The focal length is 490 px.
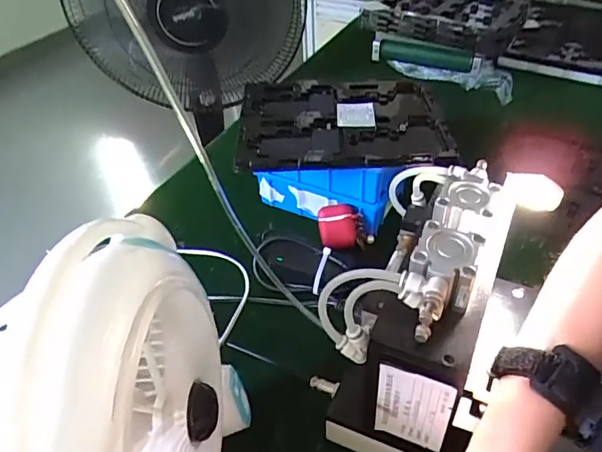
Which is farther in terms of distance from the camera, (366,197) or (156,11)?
(156,11)

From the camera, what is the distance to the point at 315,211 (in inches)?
29.17

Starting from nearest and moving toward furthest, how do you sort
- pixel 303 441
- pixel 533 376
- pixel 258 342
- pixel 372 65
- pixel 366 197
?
1. pixel 533 376
2. pixel 303 441
3. pixel 258 342
4. pixel 366 197
5. pixel 372 65

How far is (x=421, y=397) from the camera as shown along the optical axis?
1.146 feet

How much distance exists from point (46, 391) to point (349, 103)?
1.999 ft

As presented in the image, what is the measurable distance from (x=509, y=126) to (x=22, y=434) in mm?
970

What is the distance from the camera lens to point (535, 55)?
143.6 centimetres

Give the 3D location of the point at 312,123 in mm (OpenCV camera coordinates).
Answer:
(18, -150, 722)

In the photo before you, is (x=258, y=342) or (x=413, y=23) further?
(x=413, y=23)

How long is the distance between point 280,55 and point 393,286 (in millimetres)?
1149

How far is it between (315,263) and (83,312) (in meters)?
0.334

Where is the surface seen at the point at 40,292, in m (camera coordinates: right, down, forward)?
(-0.156, 0.040, 0.310)

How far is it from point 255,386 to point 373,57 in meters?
1.111

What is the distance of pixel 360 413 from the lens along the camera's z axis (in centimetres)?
43.8

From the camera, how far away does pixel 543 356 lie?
307 millimetres

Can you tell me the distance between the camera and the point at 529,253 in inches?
27.09

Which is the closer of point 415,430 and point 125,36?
point 415,430

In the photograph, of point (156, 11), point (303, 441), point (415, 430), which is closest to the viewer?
point (415, 430)

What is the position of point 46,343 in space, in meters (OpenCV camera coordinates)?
(-0.147, 0.068, 0.298)

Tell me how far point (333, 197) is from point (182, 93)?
70.6 cm

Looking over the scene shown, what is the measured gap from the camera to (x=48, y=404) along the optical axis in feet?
0.936

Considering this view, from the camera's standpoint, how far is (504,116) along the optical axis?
96.3 cm

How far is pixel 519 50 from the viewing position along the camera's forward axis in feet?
4.308
